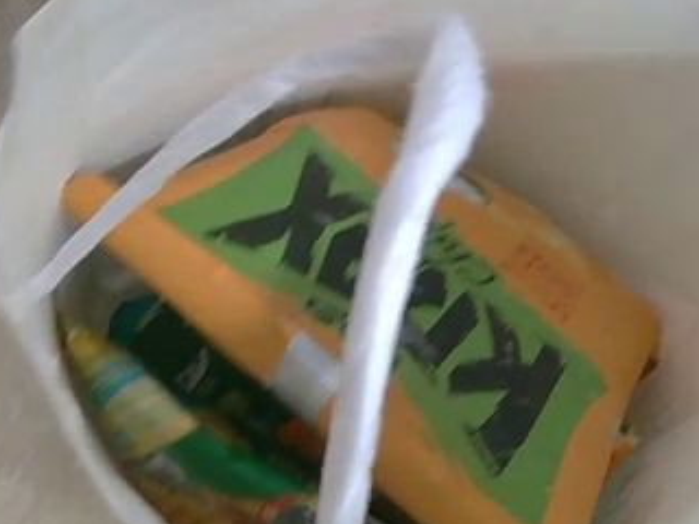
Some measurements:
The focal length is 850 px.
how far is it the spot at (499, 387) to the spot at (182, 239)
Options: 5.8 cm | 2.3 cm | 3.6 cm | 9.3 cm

9.3 cm

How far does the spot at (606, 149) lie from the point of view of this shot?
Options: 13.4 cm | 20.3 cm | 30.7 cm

30.7 cm

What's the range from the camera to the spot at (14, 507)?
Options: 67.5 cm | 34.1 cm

34.1 cm

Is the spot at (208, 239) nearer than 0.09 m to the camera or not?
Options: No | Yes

No

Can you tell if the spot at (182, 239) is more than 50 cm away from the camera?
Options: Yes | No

No

